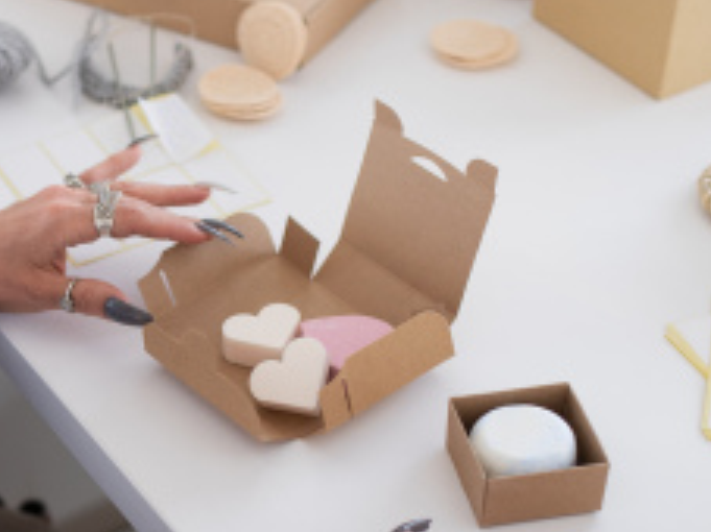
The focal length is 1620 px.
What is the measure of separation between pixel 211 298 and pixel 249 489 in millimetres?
191

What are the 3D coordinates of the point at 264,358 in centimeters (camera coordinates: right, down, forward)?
(-6, 6, 110)

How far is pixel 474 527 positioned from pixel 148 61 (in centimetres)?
61

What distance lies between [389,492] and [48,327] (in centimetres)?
30

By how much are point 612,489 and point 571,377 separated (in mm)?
106

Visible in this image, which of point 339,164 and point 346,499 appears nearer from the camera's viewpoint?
point 346,499

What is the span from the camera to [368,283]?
118cm

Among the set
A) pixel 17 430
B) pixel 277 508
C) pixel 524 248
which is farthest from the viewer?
pixel 17 430

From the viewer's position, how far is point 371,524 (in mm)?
1013

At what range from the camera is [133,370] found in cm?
113

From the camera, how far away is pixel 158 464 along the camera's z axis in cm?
105

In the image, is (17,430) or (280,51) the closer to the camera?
(280,51)

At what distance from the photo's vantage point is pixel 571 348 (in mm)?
1157

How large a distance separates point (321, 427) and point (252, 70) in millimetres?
441

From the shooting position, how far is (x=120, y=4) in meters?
1.50

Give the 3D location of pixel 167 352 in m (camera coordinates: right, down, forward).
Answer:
(-0.13, 0.06, 1.09)

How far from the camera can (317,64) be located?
4.77 feet

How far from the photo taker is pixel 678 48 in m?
1.40

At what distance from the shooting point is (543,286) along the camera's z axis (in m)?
1.21

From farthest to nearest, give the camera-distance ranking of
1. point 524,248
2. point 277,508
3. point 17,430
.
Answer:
1. point 17,430
2. point 524,248
3. point 277,508

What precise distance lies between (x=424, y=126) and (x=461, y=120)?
3 cm

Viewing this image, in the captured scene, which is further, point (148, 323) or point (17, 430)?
point (17, 430)

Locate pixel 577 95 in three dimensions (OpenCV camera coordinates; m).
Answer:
(0.19, -0.14, 1.43)
